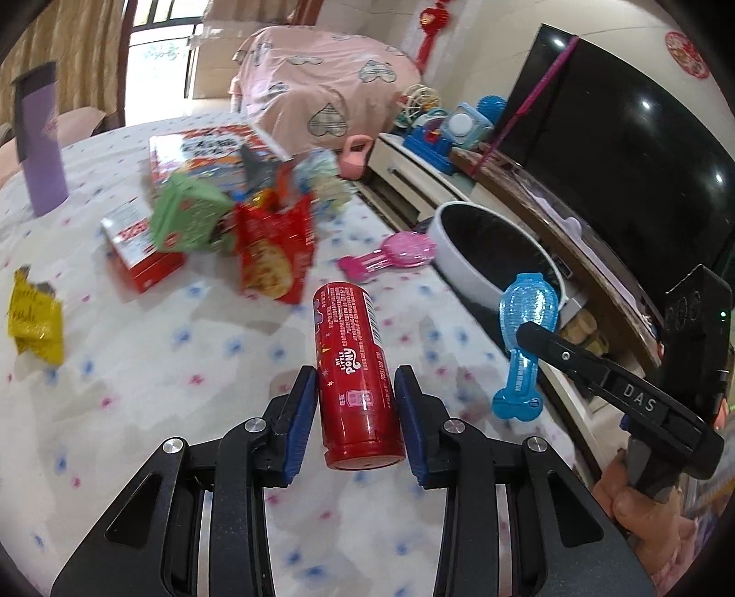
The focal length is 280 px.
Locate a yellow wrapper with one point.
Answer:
(35, 322)

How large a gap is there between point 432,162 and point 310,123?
24.19 inches

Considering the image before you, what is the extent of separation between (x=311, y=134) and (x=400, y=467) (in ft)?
4.718

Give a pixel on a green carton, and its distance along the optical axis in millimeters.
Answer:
(189, 221), 163 millimeters

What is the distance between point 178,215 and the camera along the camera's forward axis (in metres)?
0.152

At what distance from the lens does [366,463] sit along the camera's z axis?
9.7cm

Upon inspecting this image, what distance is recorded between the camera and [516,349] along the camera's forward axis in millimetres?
155

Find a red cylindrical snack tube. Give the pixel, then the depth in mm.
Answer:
[356,377], 109 mm

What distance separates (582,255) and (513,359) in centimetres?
85.8

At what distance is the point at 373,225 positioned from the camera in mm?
308

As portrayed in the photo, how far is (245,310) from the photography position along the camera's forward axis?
0.195 meters

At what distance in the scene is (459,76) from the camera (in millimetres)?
1129

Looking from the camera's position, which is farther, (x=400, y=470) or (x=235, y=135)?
(x=235, y=135)

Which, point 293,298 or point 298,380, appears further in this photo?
point 293,298

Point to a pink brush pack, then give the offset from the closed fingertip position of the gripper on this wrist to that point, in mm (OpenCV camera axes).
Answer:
(395, 253), offset (41, -81, 133)

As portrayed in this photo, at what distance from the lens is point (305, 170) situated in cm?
24.0

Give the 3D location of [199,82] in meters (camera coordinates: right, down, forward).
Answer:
(-1.730, -2.479, 2.111)

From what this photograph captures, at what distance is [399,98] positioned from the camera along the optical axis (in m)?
1.176

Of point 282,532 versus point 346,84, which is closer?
point 282,532

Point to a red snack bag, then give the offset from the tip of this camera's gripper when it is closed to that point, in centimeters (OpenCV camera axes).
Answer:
[276,248], offset (-5.0, -7.0, 5.0)

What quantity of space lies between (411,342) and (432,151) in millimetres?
1145

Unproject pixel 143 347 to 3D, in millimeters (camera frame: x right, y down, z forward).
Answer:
(-140, 30, 150)

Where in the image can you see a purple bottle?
[39,152]
